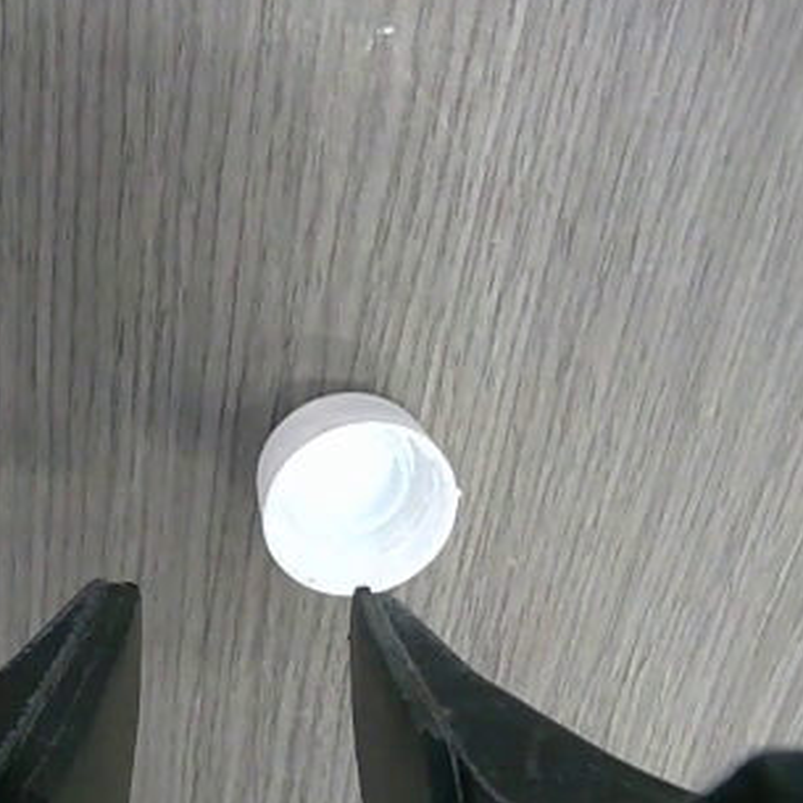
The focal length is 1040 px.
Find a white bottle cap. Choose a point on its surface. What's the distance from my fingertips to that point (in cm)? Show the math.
Where the fingertips would meet: at (242, 604), depth ≈ 14.9 cm
White bottle cap: at (359, 496), depth ≈ 16.4 cm
Forward = object depth - fingertip depth = 16.4 - 14.9 = 1.5 cm
Right of the fingertips ≈ 1.8 cm
Down from the fingertips ≈ -1.5 cm
Distance = √(forward² + right² + down²) = √(1.5² + 1.8² + (-1.5)²) = 2.8 cm
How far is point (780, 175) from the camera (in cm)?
15.9
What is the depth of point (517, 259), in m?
0.161
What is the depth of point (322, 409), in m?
0.164
